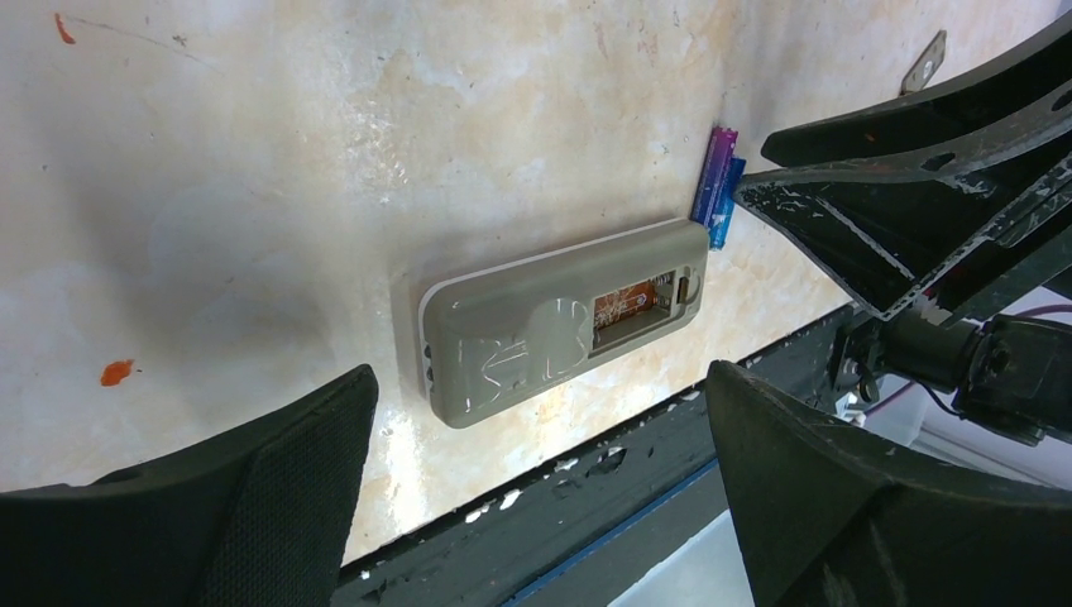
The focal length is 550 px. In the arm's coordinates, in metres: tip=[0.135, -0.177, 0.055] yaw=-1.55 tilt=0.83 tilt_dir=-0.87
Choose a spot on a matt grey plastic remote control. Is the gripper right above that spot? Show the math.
Matt grey plastic remote control: pixel (531, 335)
Spot straight below the gripper: (489, 341)
Error right in the image ≈ 0.015 m
Error up in the image ≈ -0.002 m
Image right, in the arm's axes = (cos(yaw), sin(yaw)) = (cos(-1.55), sin(-1.55)) = (0.021, -1.000)
Image up, in the arm's axes = (-sin(yaw), cos(yaw)) = (1.000, 0.021)
Move = error right × image right + error up × image up = 0.015 × (0.021, -1.000) + (-0.002) × (1.000, 0.021) = (-0.002, -0.015) m
Goal = tip + move = (0.135, -0.177) + (-0.002, -0.015) = (0.133, -0.192) m
Distance to move = √((-0.002)² + (-0.015)²) = 0.015 m
Lined up (within 0.02 m)? 0.015 < 0.02, so yes
